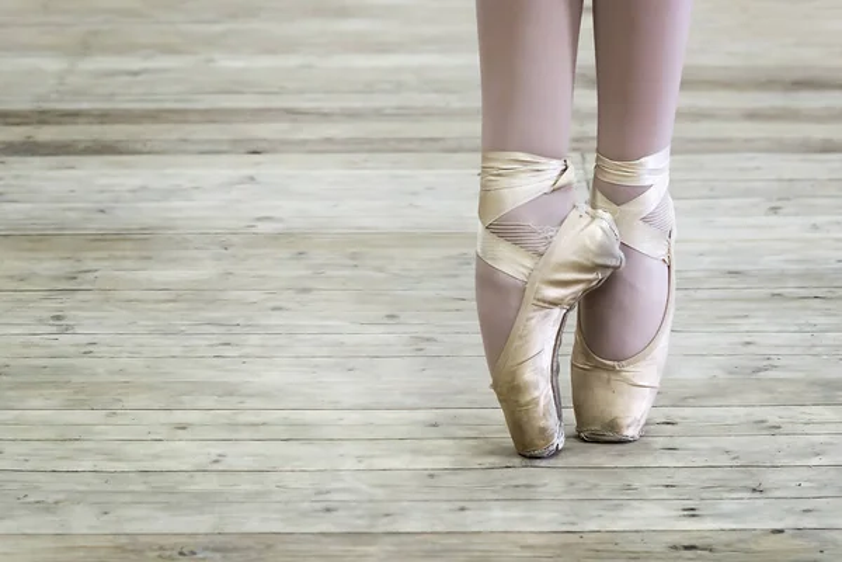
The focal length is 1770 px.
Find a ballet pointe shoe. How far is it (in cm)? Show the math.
Pixel: (542, 290)
Opposite edges: (536, 455), (539, 158)
Size in pixels = √((539 - 536)² + (455 - 158)²) = 297 px
Real size ≈ 27.5 cm
Distance from the camera = focal length · real size / size in pixels = 1770 · 27.5 / 297 = 163.9 cm
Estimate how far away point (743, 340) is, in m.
1.939
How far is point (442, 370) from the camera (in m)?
1.893
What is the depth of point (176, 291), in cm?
207.6
